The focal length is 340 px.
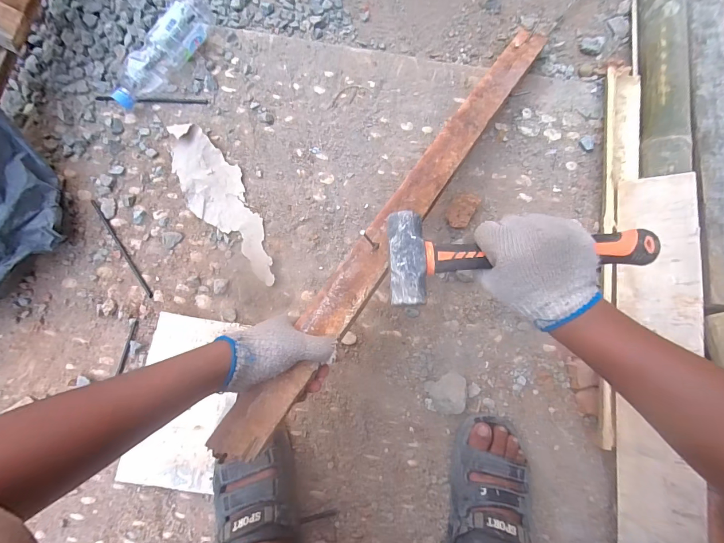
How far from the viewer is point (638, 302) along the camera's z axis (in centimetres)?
53.1

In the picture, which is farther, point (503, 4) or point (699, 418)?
point (503, 4)

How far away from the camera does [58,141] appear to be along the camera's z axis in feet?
2.06

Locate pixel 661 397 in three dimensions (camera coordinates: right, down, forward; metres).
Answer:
(0.248, 0.104, 0.285)

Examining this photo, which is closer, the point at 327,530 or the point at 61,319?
the point at 327,530

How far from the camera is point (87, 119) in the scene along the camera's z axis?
0.64 meters

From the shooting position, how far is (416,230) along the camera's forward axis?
1.204 feet

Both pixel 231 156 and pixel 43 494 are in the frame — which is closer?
pixel 43 494

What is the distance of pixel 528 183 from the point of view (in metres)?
0.62

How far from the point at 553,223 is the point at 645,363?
0.14 m

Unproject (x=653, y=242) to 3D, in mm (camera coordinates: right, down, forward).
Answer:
(300, -30, 354)

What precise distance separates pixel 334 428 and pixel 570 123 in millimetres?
691

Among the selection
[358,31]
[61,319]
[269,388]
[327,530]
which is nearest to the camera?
[269,388]

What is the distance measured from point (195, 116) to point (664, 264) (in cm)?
82.6

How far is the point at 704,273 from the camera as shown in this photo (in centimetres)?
50.7

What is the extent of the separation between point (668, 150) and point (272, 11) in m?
0.76

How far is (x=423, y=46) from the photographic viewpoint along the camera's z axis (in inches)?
26.86

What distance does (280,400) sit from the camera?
38.6cm

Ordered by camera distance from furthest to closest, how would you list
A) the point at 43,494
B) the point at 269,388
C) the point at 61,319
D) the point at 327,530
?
the point at 61,319, the point at 327,530, the point at 269,388, the point at 43,494

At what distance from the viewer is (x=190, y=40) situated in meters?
0.63

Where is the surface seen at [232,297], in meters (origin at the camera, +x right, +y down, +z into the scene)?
(-0.224, 0.045, 0.594)

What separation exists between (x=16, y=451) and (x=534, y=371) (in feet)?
2.04

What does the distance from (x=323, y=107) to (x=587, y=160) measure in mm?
494
